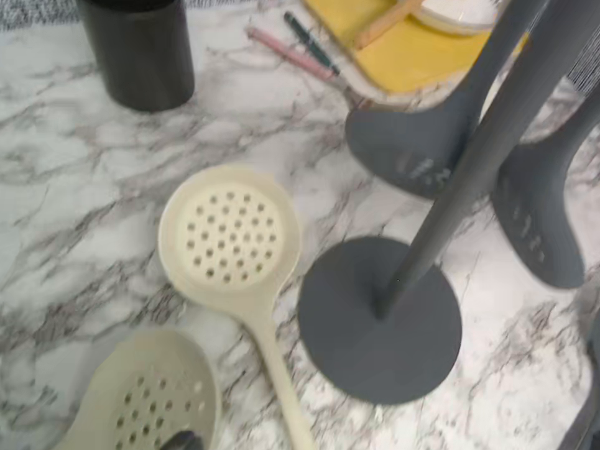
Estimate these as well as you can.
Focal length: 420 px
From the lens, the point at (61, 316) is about 322 millimetres away.
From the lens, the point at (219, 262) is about 337 millimetres away.
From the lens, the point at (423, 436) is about 295 millimetres away.
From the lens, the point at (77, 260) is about 344 millimetres away.
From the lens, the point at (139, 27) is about 354 millimetres away.
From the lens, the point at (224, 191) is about 337 millimetres away.
